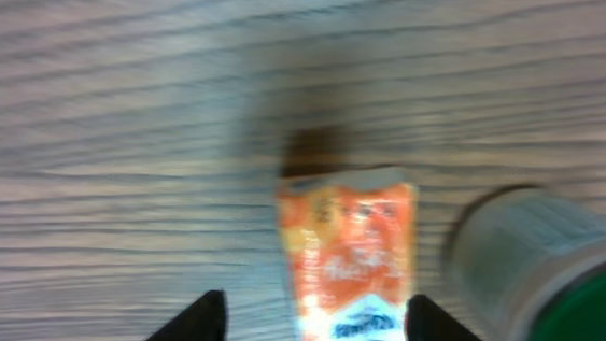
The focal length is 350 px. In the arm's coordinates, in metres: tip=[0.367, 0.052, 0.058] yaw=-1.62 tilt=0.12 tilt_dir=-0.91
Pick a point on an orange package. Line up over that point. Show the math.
Orange package: at (348, 209)
Going straight down, the gripper lands at: (309, 252)
Gap right in the image: about 0.013 m
Gap up in the image: about 0.017 m
Image right, in the arm's axes = (cos(yaw), sin(yaw)) = (cos(-1.62), sin(-1.62)) = (-0.049, -0.999)
Image up, in the arm's axes = (-sin(yaw), cos(yaw)) = (0.999, -0.049)
Move = gap right * image right + gap up * image up = 0.013 * (-0.049, -0.999) + 0.017 * (0.999, -0.049) = (0.016, -0.014) m
New position = tip + move = (0.367, 0.052) + (0.016, -0.014) = (0.383, 0.038) m
Length of the move = sqrt(0.016^2 + (-0.014)^2) = 0.021 m
Lined up before the move (within 0.02 m)? 0.021 >= 0.02, so no
